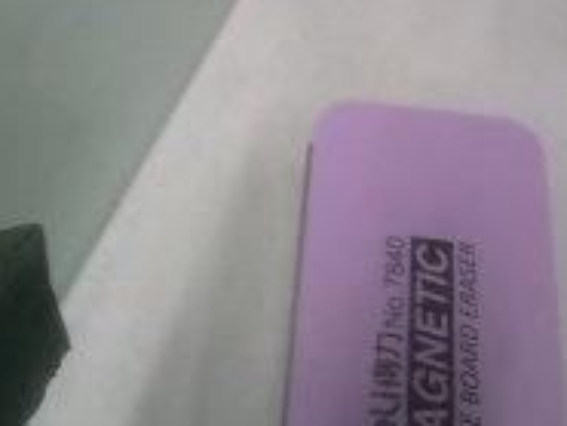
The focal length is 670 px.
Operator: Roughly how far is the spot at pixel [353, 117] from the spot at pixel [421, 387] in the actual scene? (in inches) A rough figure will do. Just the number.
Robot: 2
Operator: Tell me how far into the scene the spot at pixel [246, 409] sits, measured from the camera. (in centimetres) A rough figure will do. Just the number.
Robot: 14
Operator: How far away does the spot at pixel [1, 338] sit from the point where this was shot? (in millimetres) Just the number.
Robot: 76
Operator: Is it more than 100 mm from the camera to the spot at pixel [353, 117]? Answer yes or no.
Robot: yes
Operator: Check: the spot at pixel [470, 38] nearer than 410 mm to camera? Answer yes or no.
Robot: yes
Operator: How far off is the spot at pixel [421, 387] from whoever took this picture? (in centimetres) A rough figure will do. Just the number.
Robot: 12
